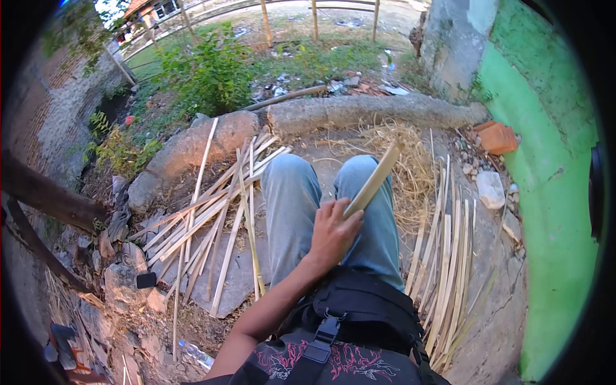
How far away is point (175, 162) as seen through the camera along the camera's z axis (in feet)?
3.456

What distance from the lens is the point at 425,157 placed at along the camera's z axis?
0.914 metres

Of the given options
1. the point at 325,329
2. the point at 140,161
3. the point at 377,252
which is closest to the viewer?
the point at 325,329

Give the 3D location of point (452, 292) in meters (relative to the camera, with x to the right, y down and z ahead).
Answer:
(0.687, 0.456, 0.620)

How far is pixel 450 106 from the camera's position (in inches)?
41.72

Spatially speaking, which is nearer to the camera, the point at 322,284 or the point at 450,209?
the point at 322,284

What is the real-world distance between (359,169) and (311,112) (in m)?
0.780

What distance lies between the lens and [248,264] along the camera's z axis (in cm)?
80.4

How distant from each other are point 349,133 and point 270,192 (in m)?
0.810

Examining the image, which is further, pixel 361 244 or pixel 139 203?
pixel 139 203

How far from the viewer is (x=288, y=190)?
0.437m

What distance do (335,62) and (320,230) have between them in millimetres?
1386

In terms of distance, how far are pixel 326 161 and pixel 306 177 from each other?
61.8cm

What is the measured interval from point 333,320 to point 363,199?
9.90 inches

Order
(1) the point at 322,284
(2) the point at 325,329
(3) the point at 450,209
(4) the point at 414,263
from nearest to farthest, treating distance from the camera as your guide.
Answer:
(2) the point at 325,329 < (1) the point at 322,284 < (4) the point at 414,263 < (3) the point at 450,209

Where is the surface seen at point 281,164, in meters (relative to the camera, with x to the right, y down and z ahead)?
(-0.046, -0.063, 0.446)

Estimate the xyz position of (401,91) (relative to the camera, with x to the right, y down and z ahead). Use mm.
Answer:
(1106, -1117, 1774)

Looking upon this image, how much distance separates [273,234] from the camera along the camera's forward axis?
17.70 inches

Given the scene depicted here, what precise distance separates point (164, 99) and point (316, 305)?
10.835 ft

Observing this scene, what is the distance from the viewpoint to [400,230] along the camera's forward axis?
0.818 meters

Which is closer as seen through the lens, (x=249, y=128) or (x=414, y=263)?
(x=414, y=263)

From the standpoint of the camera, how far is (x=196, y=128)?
3.583ft

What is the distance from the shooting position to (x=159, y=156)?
101.7cm
